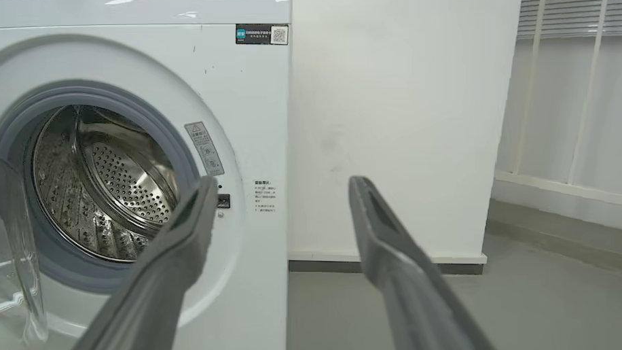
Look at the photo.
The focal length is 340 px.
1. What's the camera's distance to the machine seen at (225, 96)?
About 17.2in from the camera.
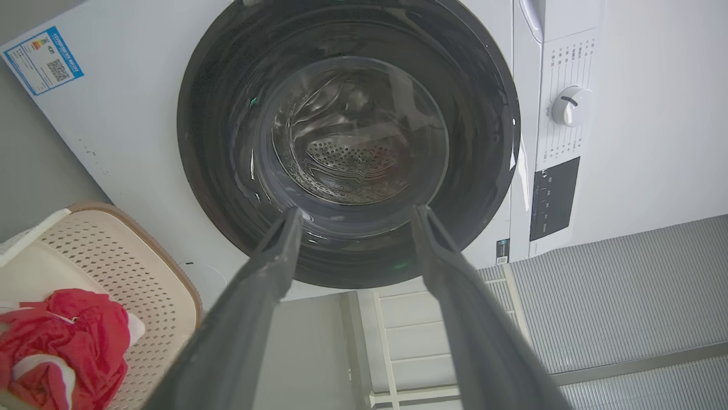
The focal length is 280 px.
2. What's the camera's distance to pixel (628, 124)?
About 17.9in from the camera.
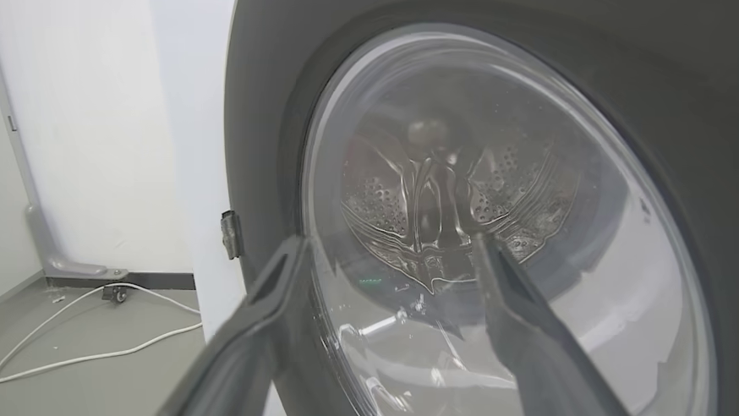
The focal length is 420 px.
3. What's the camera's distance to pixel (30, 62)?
About 38.5in from the camera.
